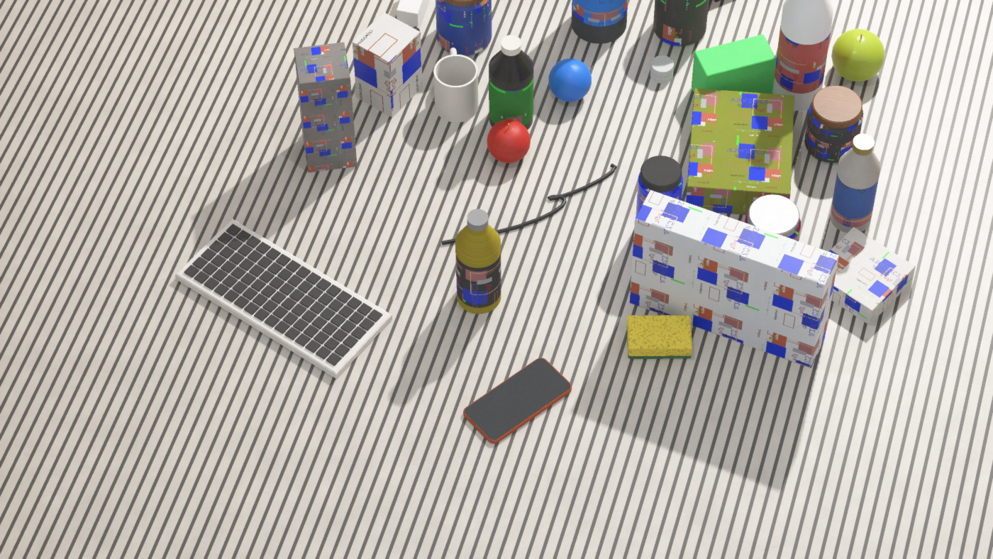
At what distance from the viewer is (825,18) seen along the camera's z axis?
3702 mm

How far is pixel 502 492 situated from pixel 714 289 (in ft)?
1.368

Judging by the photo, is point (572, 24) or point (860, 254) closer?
point (860, 254)

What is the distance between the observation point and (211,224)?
372.2 centimetres

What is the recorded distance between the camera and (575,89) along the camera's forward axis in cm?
381.8

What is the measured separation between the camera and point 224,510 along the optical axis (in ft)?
11.222

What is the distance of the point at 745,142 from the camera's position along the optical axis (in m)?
3.737

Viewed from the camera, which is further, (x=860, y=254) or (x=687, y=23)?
(x=687, y=23)

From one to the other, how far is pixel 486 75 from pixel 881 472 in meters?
0.917

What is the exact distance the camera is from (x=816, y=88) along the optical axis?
382.2cm

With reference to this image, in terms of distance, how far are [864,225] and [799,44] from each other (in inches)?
11.38

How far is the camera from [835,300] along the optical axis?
3.624 meters

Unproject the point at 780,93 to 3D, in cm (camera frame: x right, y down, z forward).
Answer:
(43.7, -28.6, 383.9)

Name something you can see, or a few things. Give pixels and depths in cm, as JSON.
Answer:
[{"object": "jar", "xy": [833, 123], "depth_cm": 371.2}, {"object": "block", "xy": [735, 67], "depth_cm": 379.3}]

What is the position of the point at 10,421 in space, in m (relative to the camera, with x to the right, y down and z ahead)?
(-0.684, 0.200, 3.510)

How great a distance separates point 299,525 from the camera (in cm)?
340.5

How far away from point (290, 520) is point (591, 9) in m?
0.981
